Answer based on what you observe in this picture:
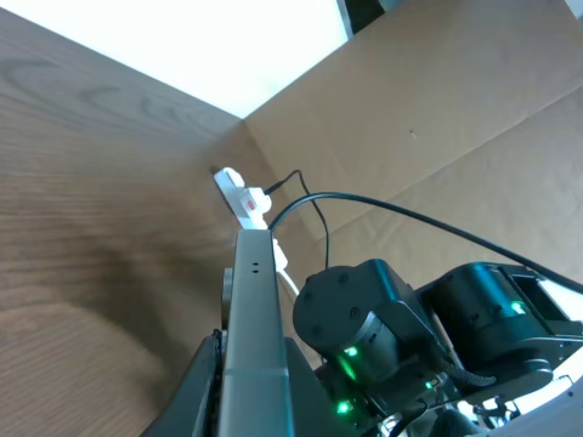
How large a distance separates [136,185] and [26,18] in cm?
23.9

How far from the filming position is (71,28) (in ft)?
1.643

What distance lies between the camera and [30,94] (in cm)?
38.8

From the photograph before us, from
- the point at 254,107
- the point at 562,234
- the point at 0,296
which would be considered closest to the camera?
the point at 0,296

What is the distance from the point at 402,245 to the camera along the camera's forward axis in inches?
41.59

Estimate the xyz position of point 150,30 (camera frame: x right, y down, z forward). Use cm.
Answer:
(-22.0, -29.1, 59.4)

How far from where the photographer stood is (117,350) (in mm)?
318

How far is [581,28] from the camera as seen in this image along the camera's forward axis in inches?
37.34

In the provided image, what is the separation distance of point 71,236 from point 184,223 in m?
0.202

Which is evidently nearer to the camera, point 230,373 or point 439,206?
point 230,373

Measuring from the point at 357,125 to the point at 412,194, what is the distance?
0.232 metres

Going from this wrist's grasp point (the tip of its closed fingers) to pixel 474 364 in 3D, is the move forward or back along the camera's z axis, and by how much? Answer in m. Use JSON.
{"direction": "forward", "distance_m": 0.157}

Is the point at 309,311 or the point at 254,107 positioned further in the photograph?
the point at 254,107

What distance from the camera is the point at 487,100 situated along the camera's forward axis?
997 millimetres

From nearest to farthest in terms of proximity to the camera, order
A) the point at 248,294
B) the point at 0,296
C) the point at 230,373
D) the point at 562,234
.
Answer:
the point at 230,373 < the point at 248,294 < the point at 0,296 < the point at 562,234

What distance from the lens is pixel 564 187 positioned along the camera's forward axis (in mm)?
972

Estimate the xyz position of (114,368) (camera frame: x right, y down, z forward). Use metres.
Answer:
(-0.142, 0.121, 0.306)

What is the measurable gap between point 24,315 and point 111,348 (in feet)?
0.250

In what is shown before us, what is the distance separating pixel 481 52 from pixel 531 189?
35.5 cm

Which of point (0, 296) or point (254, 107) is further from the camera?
point (254, 107)

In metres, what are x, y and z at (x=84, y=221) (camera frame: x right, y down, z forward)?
(-0.198, 0.003, 0.362)

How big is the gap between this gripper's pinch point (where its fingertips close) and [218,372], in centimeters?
2.1

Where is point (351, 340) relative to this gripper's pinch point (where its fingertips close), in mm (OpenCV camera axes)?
(42, 36, 132)

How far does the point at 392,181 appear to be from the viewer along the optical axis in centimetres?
105.8

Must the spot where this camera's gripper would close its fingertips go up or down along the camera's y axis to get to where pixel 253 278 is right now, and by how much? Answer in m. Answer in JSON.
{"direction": "up", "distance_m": 0.018}

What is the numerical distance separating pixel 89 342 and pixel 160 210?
0.748 feet

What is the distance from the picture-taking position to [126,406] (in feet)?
0.979
